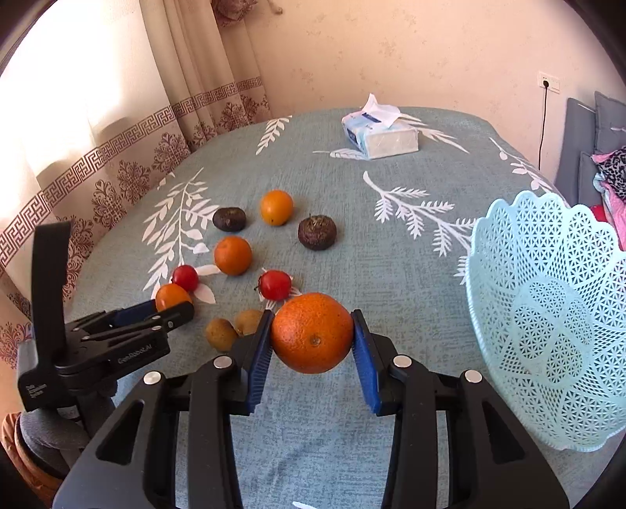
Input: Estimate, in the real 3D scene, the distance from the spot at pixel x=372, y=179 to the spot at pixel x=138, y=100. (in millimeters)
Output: I'd say 650 millimeters.
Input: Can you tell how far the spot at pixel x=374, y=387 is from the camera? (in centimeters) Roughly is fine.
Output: The spot at pixel x=374, y=387 sits about 7 centimeters away.
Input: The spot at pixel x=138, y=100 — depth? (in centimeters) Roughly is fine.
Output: Roughly 43 centimeters.
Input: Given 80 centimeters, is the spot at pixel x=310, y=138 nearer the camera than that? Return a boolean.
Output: true
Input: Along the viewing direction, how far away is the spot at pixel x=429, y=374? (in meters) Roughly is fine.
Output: 0.07 meters.
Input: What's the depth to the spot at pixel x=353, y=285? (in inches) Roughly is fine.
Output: The depth is 8 inches.
